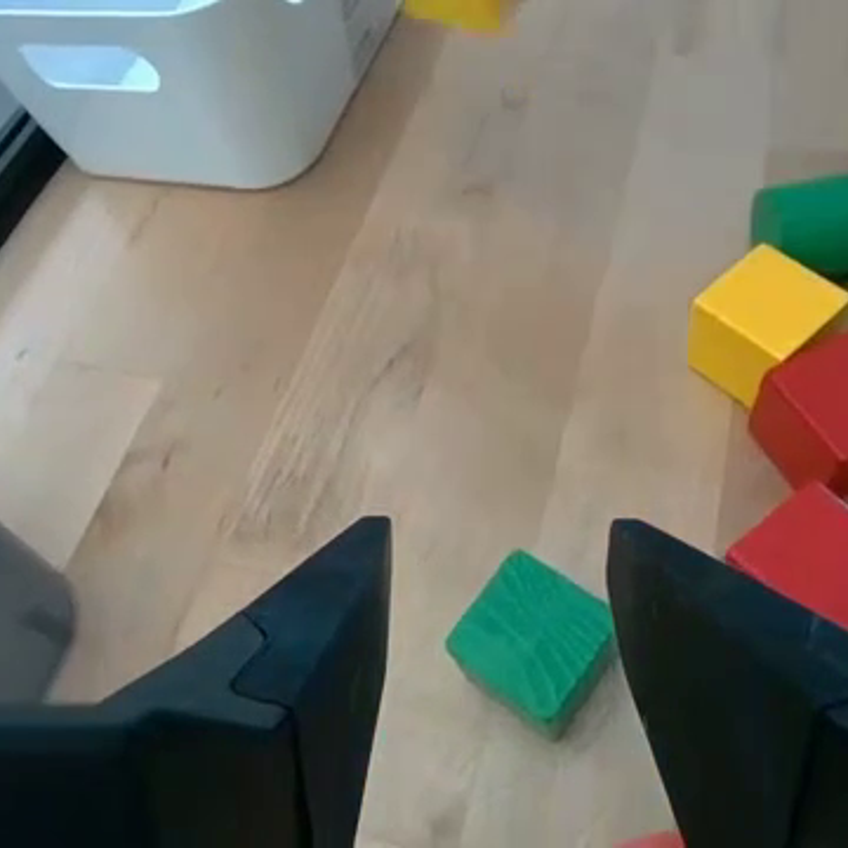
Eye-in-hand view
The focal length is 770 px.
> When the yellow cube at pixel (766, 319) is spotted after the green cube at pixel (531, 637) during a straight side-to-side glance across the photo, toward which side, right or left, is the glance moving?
right
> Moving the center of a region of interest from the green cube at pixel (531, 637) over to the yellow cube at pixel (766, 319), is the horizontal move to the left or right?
right
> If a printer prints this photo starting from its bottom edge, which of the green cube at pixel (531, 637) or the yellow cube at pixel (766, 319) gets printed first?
the green cube
